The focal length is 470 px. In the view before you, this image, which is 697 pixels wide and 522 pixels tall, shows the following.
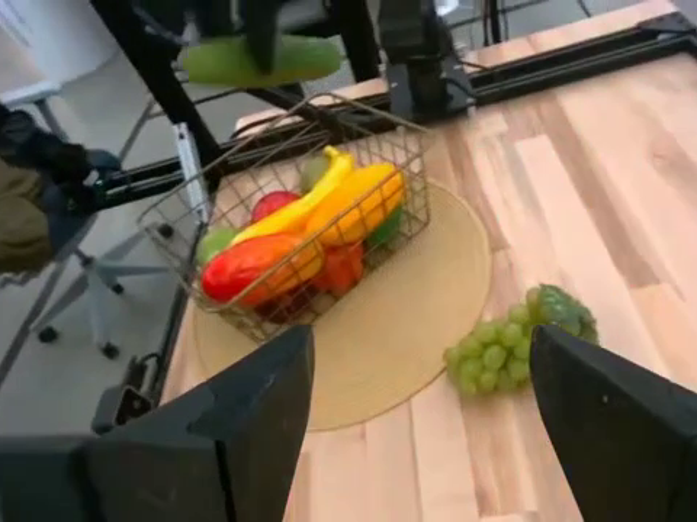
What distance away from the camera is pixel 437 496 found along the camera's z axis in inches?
14.52

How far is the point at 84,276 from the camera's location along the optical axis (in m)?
2.01

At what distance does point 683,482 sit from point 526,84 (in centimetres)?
72.7

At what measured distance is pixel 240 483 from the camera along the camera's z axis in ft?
0.22

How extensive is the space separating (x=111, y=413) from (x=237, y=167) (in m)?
0.45

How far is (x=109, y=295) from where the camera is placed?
6.734 feet

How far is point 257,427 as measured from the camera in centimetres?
7.3

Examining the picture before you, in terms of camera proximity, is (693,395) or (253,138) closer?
(693,395)

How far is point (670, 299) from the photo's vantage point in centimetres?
41.1

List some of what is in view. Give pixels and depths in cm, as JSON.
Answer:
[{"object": "cucumber", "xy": [302, 58], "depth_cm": 35.8}, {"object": "basket", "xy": [188, 218], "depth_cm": 73.1}]

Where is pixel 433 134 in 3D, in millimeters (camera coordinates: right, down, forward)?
(127, -188, 694)

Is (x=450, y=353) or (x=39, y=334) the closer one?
(x=450, y=353)

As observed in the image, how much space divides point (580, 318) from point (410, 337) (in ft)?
0.54

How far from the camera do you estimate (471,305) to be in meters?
0.47

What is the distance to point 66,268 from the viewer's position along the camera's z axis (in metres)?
2.29

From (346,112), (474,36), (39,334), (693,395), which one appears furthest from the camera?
(474,36)

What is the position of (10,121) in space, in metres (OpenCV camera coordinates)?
(-0.507, -0.211, 0.742)

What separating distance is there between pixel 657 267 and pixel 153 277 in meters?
1.97
